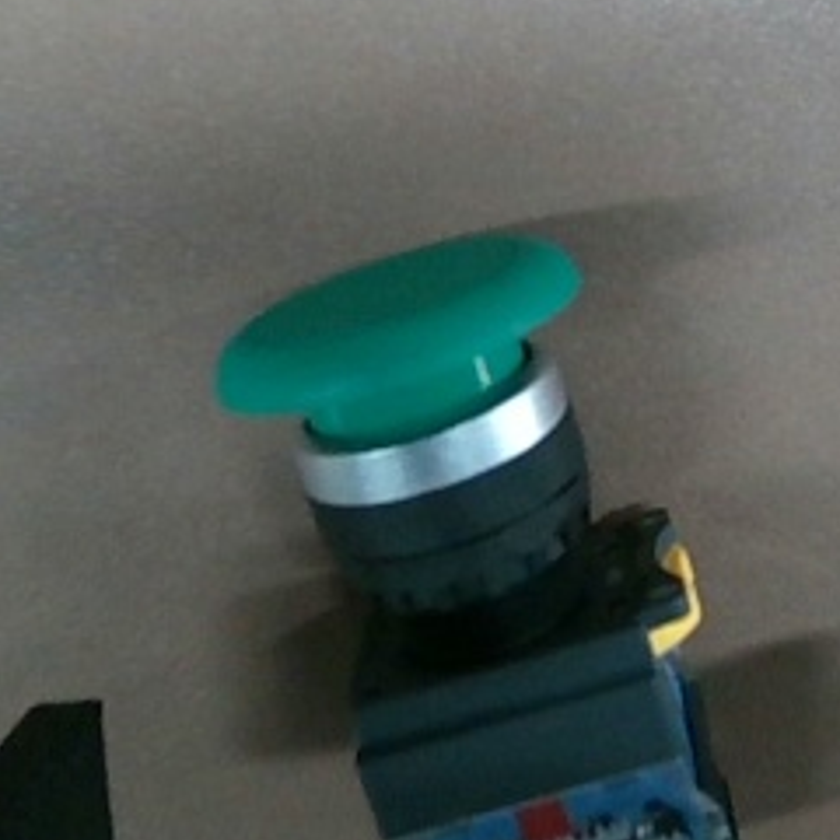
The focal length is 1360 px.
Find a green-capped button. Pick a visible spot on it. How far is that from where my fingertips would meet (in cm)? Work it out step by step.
Where the fingertips would meet: at (504, 722), depth ≈ 16.4 cm
Green-capped button: at (393, 348), depth ≈ 13.3 cm
Ahead = object depth - fingertip depth = 13.3 - 16.4 = -3.1 cm
Right of the fingertips ≈ -0.9 cm
Down from the fingertips ≈ -4.8 cm
Distance = √(ahead² + right² + down²) = √((-3.1)² + (-0.9)² + (-4.8)²) = 5.8 cm
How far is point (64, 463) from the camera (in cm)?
15.8
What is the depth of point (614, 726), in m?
0.133
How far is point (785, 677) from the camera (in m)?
0.163
